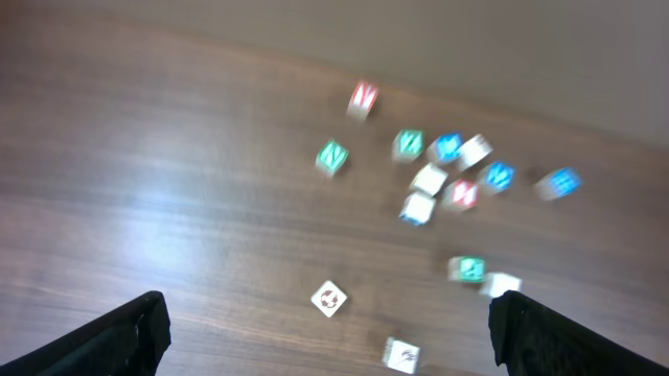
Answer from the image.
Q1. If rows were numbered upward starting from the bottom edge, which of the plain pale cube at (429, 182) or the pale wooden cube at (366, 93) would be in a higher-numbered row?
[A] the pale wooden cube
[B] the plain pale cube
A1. [A]

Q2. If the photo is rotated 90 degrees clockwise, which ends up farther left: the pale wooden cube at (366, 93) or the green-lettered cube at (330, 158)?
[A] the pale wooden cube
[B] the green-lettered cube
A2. [B]

